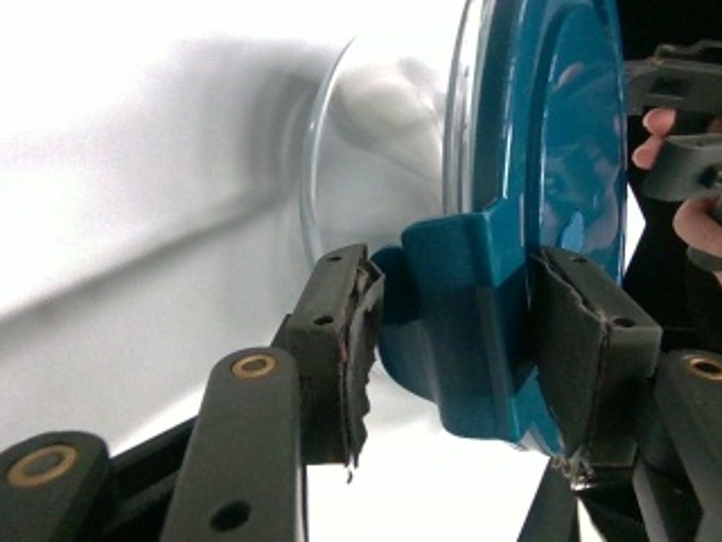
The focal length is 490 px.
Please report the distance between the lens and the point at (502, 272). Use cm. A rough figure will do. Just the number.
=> 9
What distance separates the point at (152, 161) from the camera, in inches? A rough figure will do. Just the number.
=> 6
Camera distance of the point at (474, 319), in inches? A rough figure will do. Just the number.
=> 4
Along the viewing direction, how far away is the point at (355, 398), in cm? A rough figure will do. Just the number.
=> 8
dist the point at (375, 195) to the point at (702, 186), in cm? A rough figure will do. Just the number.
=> 13
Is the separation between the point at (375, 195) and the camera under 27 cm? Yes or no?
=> Yes
